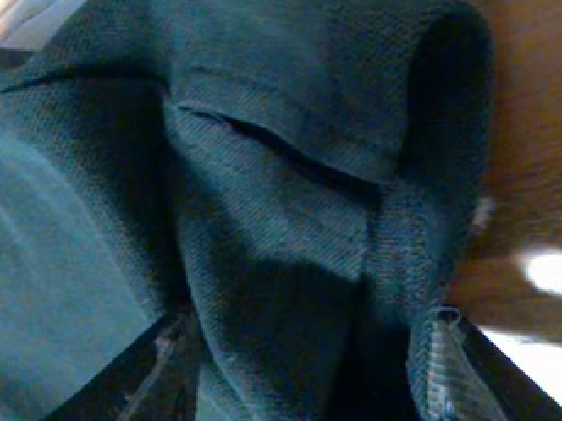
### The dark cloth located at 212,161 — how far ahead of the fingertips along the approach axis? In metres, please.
0.025 metres

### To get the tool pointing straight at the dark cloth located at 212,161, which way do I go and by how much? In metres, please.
0.019 metres to the left, then 0.024 metres up

